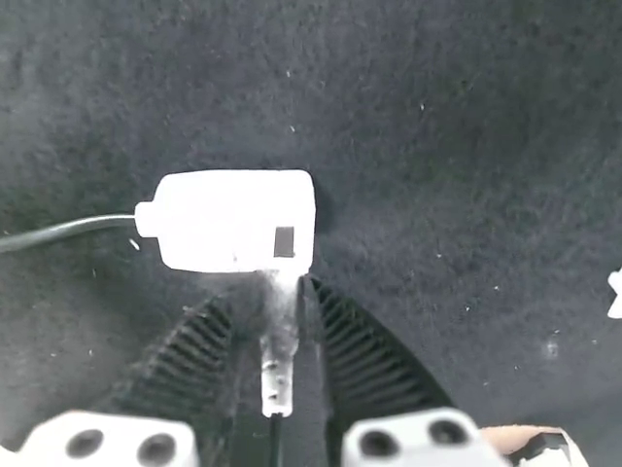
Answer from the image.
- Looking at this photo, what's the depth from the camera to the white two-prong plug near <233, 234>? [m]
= 0.135
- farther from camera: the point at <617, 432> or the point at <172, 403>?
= point at <617, 432>
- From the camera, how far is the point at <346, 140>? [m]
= 0.136
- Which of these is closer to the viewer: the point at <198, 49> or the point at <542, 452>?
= point at <198, 49>
